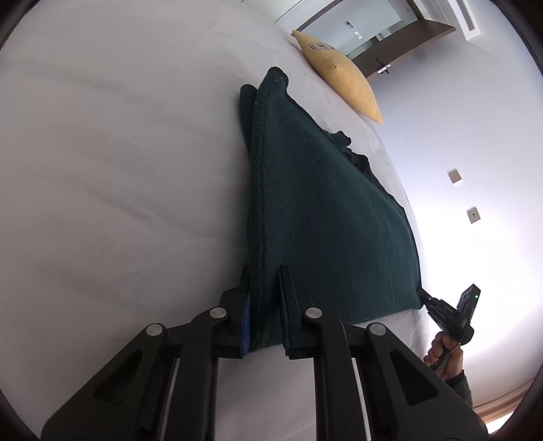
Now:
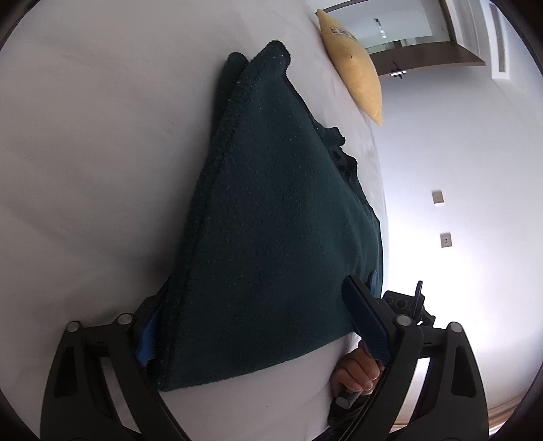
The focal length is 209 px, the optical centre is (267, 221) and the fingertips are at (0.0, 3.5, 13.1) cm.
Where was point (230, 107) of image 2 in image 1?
[256, 119]
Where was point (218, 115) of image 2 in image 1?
[248, 128]
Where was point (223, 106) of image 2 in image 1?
[250, 121]
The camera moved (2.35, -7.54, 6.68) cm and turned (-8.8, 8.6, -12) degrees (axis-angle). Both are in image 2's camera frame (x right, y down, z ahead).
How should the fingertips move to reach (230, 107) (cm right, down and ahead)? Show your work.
Same point in image 1: (256, 119)
Lens distortion: too large to triangulate
Estimated depth: about 12.7 cm
Right of the camera: about -2.5 cm
Down from the camera: about -7.9 cm
From the fingertips = (right, down, depth) - fingertips = (-2.5, -7.9, 12.7) - (0.0, 3.5, 13.1) = (-2.5, -11.4, -0.4) cm
Between the fingers? no
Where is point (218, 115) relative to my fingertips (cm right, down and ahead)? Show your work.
Same point in image 1: (248, 128)
Lens distortion: too large to triangulate
Estimated depth: about 13.2 cm
Right of the camera: about -3.5 cm
Down from the camera: about -7.5 cm
From the fingertips = (right, down, depth) - fingertips = (-3.5, -7.5, 13.2) - (0.0, 3.5, 13.1) = (-3.5, -11.0, 0.1) cm
Between the fingers? no
